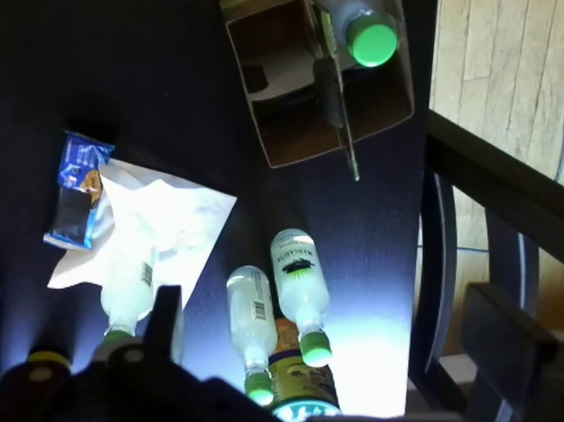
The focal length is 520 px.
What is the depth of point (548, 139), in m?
1.385
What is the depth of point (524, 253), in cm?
43.8
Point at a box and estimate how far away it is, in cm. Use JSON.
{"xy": [279, 25], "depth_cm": 44.2}
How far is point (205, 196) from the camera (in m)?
0.533
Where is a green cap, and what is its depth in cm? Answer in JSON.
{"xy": [370, 35], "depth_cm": 29.2}
